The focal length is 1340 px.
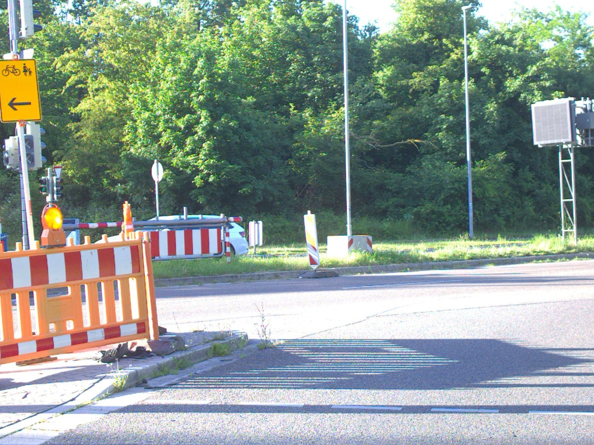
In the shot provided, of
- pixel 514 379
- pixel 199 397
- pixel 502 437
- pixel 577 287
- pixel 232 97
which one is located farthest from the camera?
pixel 232 97

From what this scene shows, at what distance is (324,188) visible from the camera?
6243 centimetres

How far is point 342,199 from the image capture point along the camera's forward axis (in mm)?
60907

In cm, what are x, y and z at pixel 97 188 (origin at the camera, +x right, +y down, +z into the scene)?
(-896, -153, 6019)

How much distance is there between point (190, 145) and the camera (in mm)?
55692

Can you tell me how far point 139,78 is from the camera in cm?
6259

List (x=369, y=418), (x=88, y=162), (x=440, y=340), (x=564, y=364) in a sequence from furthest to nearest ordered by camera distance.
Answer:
(x=88, y=162) > (x=440, y=340) > (x=564, y=364) > (x=369, y=418)

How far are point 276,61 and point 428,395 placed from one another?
57249 millimetres

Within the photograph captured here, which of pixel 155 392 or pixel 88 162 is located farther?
pixel 88 162

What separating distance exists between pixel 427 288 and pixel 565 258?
10159mm

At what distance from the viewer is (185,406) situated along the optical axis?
9.90 meters

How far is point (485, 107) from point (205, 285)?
130 feet

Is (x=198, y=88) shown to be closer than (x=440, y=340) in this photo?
No

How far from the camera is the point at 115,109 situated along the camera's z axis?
61142 mm

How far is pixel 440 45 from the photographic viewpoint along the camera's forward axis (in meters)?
67.8

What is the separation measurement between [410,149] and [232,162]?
1247cm

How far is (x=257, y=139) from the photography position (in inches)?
2199

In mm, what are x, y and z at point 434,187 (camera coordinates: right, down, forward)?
(6190, -1552, 60507)

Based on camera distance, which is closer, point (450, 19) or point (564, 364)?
point (564, 364)

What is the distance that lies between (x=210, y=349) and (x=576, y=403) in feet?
12.9

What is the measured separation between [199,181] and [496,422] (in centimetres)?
4725

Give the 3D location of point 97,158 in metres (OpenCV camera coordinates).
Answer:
(-8.97, -2.86, 60.28)

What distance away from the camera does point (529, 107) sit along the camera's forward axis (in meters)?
66.8
